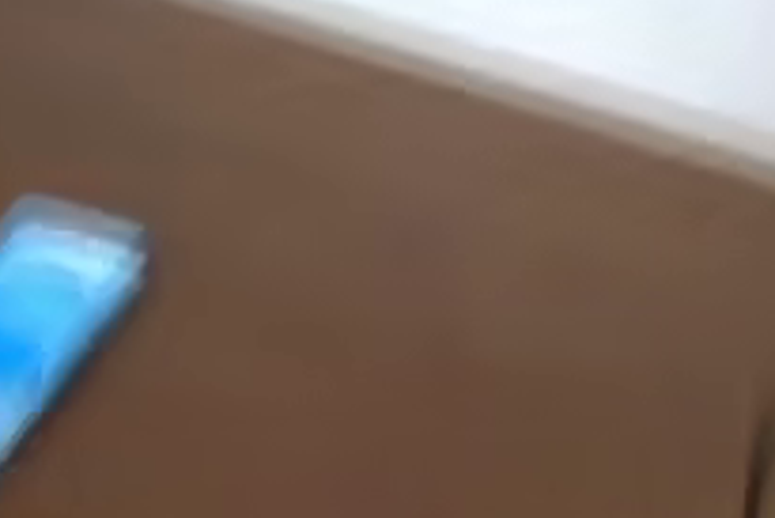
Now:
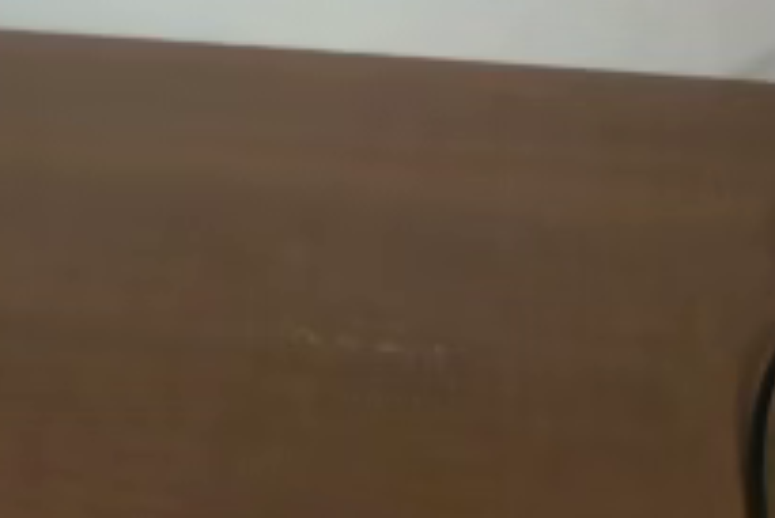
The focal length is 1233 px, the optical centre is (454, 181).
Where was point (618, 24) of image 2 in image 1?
[730, 117]
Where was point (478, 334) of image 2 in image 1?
[593, 350]
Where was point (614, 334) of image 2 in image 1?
[683, 370]
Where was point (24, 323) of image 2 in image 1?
[296, 277]
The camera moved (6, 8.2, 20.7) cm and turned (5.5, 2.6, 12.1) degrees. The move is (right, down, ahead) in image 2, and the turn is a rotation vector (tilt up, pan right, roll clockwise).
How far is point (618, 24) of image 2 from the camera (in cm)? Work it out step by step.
In image 1: (730, 117)
Lens distortion: small
Without the rotation = (730, 117) rotated by (-5.5, -2.6, -12.1) degrees = (665, 185)
Disparity in y = 185 - 24 = 161 px
Pixels from centre = 185 - 181 = 4 px
Depth = (focal length × move down - pixels from centre × move ahead) / disparity = (1233 × 8.2 - 4 × 20.7) / 161 = (10110.6 - 82.8) / 161 = 10027.8 / 161 = 62.3 cm
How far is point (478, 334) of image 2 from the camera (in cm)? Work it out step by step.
In image 1: (593, 350)
Lens distortion: small
Without the rotation = (593, 350) rotated by (-5.5, -2.6, -12.1) degrees = (584, 443)
Disparity in y = 443 - 334 = 109 px
Pixels from centre = 443 - 181 = 262 px
Depth = (focal length × move down - pixels from centre × move ahead) / disparity = (1233 × 8.2 - 262 × 20.7) / 109 = (10110.6 - 5423.4) / 109 = 4687.2 / 109 = 43.0 cm
